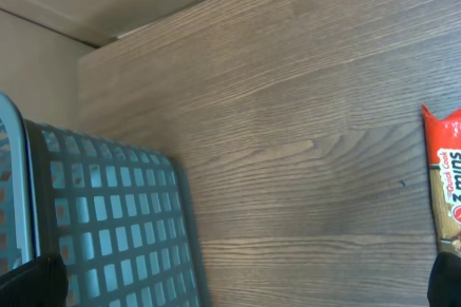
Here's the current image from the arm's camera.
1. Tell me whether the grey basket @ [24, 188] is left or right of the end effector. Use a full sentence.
The lateral correction needed for the grey basket is to the left.
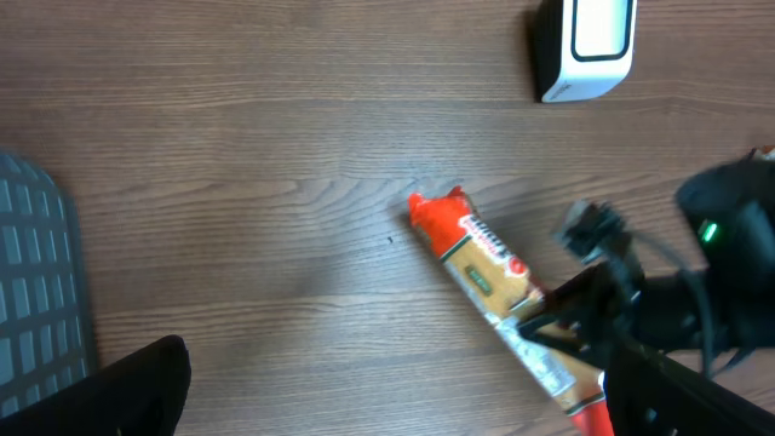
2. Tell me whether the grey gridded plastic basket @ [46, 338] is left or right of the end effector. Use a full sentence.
The lateral correction needed for the grey gridded plastic basket is to the left.
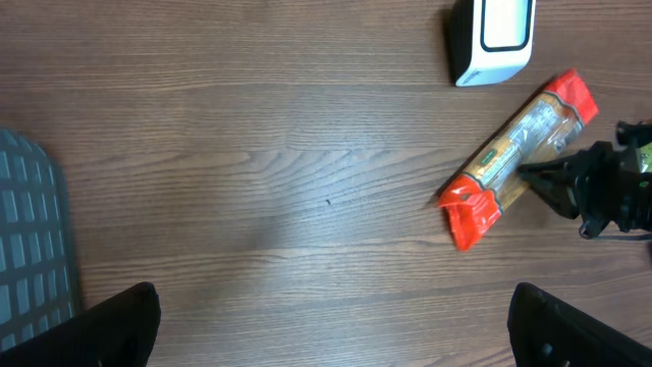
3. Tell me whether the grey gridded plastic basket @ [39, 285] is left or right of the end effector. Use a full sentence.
The lateral correction needed for the grey gridded plastic basket is to the left.
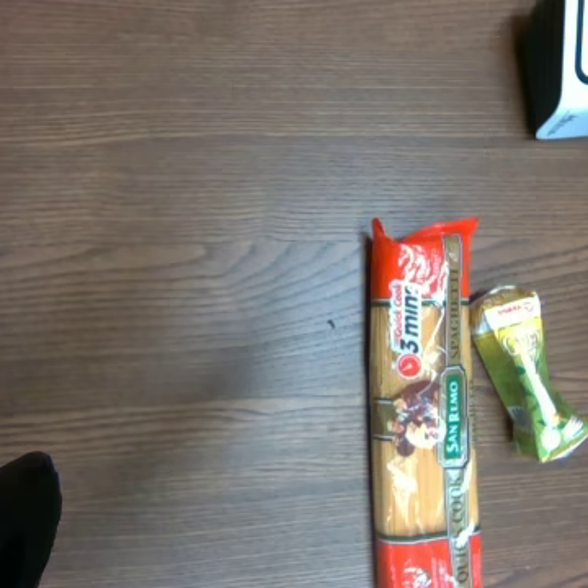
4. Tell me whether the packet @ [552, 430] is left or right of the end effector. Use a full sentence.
The lateral correction needed for the packet @ [552, 430] is to the right.
